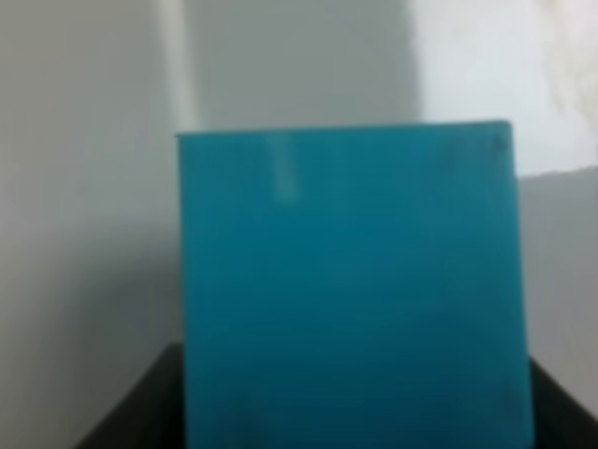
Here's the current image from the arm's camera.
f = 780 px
> How far are the spot at column 407, row 417 and the teal cube located at column 351, row 302 from each other, in centimeters? Number only.
1.6
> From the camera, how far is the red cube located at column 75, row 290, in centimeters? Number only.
red cube not found
